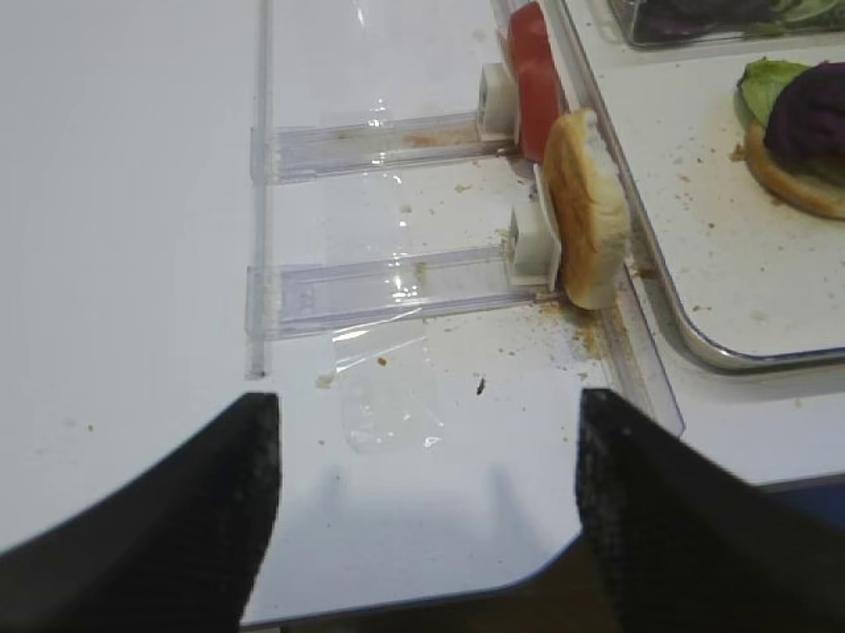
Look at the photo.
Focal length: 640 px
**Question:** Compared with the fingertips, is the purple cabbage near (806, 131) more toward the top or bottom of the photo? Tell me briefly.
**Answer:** The purple cabbage near (806, 131) is nearer the top of the photo than the fingertips.

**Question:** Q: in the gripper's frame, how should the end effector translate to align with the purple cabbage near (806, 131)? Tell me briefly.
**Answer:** Correction is 7.4 inches right and 1.0 inches up.

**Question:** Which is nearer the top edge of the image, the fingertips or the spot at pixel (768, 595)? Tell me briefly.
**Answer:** The fingertips are closer to the top edge than the spot at pixel (768, 595).

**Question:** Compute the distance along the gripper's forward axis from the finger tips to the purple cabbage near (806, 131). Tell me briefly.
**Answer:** About 8.7 inches.

